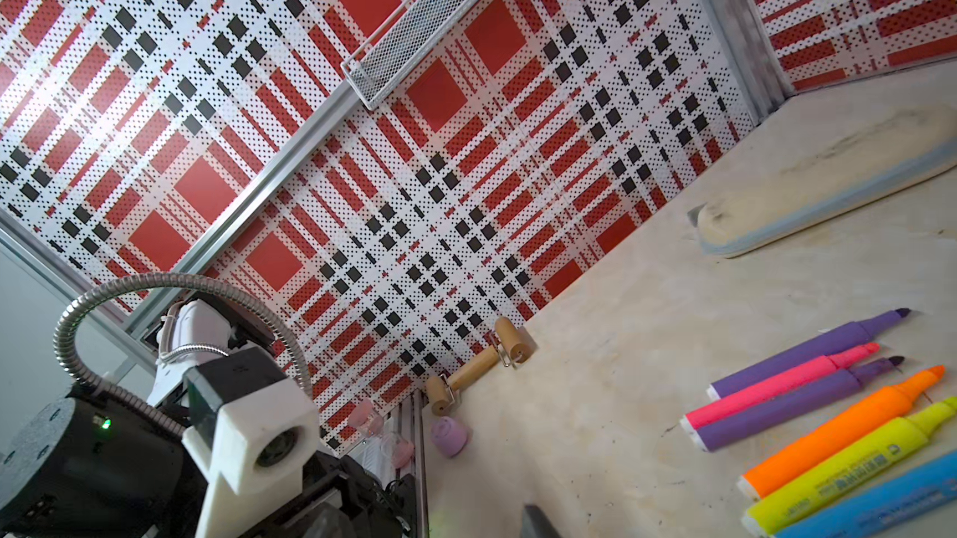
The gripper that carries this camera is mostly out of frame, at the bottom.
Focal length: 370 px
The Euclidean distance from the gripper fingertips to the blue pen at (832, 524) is 23.9 cm.
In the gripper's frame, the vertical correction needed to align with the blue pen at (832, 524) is 8.9 cm down.
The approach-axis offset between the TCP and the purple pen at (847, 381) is 13.6 cm.
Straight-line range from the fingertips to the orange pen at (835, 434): 27.1 cm.
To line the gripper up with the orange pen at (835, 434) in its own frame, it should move 23.9 cm right and 6.7 cm down.
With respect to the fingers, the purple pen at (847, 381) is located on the right.
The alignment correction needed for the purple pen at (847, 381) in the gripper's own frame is 26.3 cm right and 5.0 cm down.
